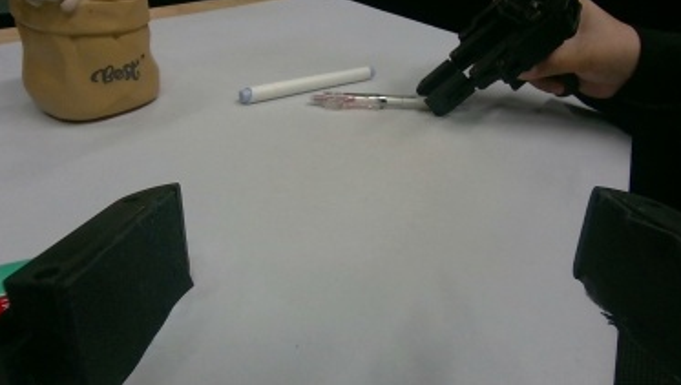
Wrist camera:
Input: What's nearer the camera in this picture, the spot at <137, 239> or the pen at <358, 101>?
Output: The spot at <137, 239>.
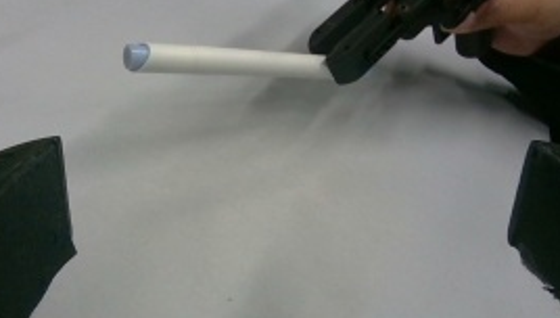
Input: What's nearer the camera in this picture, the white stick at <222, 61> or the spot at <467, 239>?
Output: The white stick at <222, 61>.
